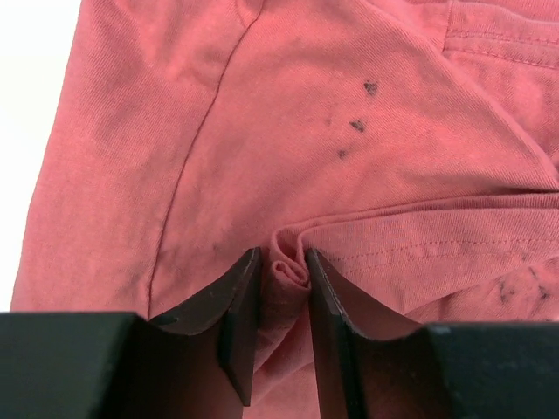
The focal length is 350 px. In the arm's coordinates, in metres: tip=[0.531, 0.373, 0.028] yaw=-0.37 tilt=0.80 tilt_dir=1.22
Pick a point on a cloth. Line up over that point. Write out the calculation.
Cloth: pixel (376, 133)
Going straight down, the gripper lands at: (283, 256)
Error right in the picture ≈ 0.039 m
Error up in the picture ≈ 0.053 m
Picture right, in the arm's axes = (cos(yaw), sin(yaw)) = (cos(-0.37), sin(-0.37)) = (0.932, -0.362)
Picture up, in the arm's axes = (-sin(yaw), cos(yaw)) = (0.362, 0.932)
Move = error right × picture right + error up × picture up = 0.039 × (0.932, -0.362) + 0.053 × (0.362, 0.932) = (0.056, 0.035) m
Target = tip + move = (0.531, 0.373) + (0.056, 0.035) = (0.587, 0.408) m
Distance to move = √(0.056² + 0.035²) = 0.066 m
Lined up to begin with (within 0.02 m)? 0.066 ≥ 0.02, so no
